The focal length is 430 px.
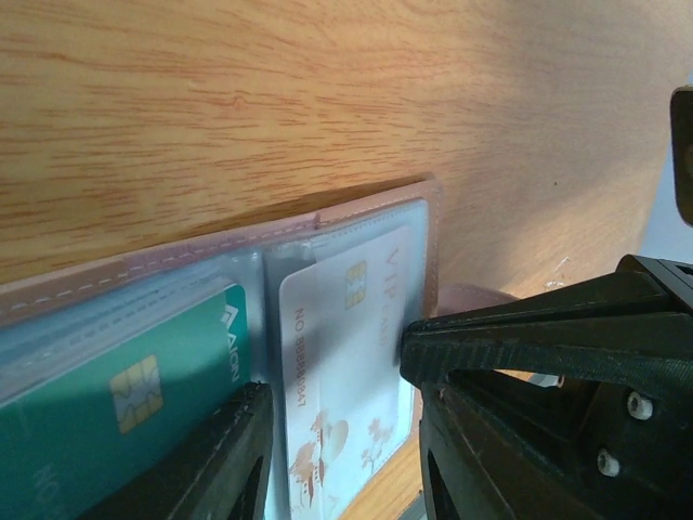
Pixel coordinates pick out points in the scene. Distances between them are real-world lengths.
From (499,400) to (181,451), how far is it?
0.10 metres

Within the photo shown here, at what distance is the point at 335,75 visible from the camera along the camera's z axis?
9.8 cm

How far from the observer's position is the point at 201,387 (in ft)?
0.26

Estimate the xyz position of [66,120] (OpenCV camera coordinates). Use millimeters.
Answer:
(-41, -20, 63)

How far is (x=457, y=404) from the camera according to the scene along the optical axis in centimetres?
8.0

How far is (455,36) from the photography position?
129 millimetres

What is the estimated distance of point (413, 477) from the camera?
192mm

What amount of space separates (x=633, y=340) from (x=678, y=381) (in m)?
0.01

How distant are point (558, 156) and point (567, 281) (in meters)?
0.12

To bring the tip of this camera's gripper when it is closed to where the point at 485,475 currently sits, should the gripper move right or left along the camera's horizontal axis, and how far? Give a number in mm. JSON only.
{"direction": "right", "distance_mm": 19}

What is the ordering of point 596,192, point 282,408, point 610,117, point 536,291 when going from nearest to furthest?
point 282,408, point 536,291, point 610,117, point 596,192

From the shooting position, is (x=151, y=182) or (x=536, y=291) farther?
(x=536, y=291)

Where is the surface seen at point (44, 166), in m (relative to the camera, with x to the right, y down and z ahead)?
(-0.044, -0.013, 0.062)

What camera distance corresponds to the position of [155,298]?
2.87 inches

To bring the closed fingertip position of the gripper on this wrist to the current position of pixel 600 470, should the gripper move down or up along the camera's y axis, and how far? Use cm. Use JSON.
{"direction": "down", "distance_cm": 2.6}

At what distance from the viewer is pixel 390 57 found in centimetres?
11.1

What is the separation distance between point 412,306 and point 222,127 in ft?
0.27

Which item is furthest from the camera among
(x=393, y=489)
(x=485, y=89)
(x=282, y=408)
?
(x=393, y=489)

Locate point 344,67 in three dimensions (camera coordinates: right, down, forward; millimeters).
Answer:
(0, -45, 100)

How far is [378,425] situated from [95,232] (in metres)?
0.10

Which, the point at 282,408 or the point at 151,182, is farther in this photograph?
the point at 282,408

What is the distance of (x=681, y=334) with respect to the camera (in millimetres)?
106

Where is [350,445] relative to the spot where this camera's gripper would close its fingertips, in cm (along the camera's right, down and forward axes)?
(0.1, 2.3, 3.1)

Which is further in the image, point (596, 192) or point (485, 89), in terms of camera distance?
point (596, 192)

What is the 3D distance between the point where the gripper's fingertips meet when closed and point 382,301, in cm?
3.5

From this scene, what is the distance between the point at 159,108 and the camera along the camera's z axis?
0.07 metres

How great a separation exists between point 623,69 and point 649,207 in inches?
12.73
